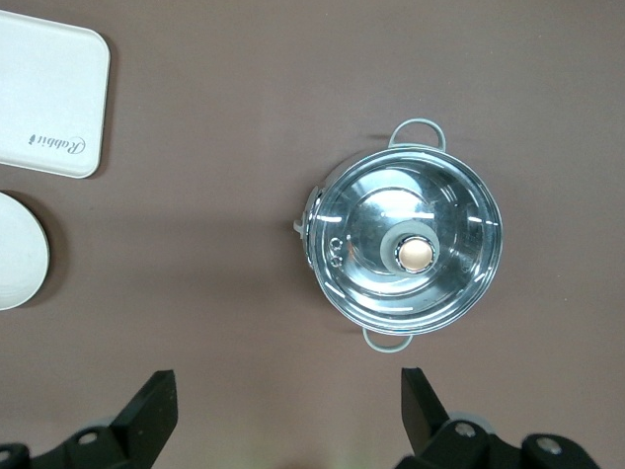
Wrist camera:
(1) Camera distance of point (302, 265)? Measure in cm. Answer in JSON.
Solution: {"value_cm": 62.4}
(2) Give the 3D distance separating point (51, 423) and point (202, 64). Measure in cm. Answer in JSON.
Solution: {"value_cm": 67.7}
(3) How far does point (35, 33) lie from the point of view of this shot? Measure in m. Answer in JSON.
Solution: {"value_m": 0.566}
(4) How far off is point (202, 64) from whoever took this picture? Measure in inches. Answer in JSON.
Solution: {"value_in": 22.6}
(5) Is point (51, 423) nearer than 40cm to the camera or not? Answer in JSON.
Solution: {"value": false}
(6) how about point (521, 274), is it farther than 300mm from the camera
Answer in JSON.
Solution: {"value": true}
